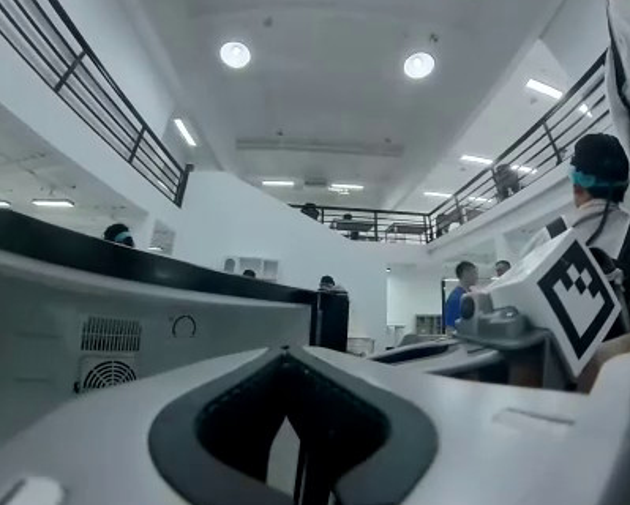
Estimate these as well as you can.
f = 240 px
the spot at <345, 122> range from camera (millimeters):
5726
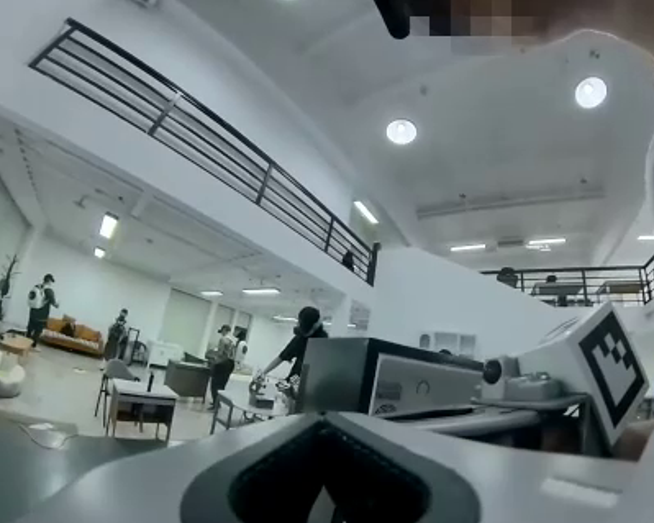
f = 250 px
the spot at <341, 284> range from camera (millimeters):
4558
